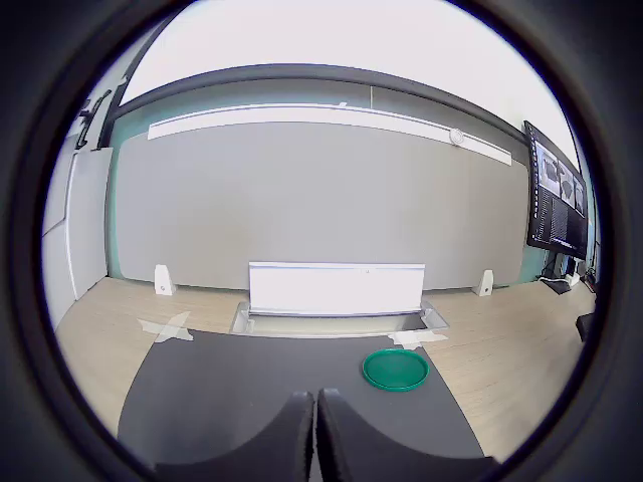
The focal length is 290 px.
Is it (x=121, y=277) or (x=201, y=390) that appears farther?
(x=121, y=277)

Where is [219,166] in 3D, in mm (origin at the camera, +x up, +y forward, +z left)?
(141, 434, 177)

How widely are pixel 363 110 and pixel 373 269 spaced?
0.920ft

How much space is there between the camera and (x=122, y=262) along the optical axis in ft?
1.537

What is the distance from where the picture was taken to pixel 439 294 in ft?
1.796

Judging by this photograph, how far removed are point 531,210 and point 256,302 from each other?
660 millimetres

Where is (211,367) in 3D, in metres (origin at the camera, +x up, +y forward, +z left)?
(-0.147, 0.296, 0.141)

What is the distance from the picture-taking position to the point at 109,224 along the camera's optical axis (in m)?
0.486

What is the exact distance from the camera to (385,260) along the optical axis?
0.503 meters

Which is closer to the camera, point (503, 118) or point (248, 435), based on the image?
point (248, 435)

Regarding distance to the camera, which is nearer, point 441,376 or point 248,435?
point 248,435

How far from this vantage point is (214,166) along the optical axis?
433 mm

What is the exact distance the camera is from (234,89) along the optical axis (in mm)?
432

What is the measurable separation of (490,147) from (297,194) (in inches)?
16.37

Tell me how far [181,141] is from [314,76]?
27.3cm

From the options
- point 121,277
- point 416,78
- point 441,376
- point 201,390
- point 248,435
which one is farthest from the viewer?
point 121,277

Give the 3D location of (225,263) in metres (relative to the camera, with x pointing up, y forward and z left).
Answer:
(-0.026, 0.486, 0.177)

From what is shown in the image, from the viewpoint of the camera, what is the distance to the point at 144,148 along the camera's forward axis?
1.316 feet

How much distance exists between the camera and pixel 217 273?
0.491m

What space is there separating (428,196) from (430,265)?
13.3 centimetres

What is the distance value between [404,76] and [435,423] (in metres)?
0.561

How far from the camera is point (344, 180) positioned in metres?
0.458

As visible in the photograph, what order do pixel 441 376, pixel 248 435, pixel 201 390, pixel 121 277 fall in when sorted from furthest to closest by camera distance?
pixel 121 277 → pixel 441 376 → pixel 201 390 → pixel 248 435
